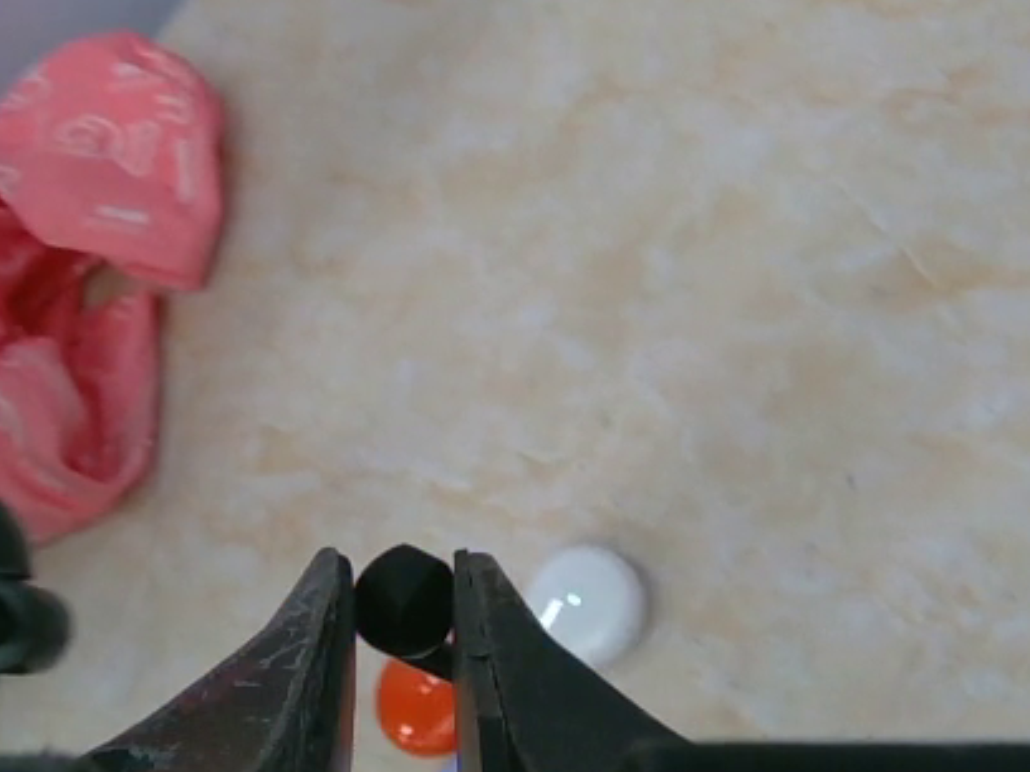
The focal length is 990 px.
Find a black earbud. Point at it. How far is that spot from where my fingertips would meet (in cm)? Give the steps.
Where the fingertips would meet: pixel (416, 569), depth ≈ 14.9 cm
Black earbud: pixel (405, 611), depth ≈ 14.4 cm
Forward = object depth - fingertip depth = 14.4 - 14.9 = -0.5 cm
Right of the fingertips ≈ -0.2 cm
Down from the fingertips ≈ 0.6 cm
Distance = √(forward² + right² + down²) = √((-0.5)² + (-0.2)² + 0.6²) = 0.8 cm
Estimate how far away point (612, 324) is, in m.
0.455
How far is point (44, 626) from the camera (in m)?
0.214
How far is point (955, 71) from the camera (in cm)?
42.7
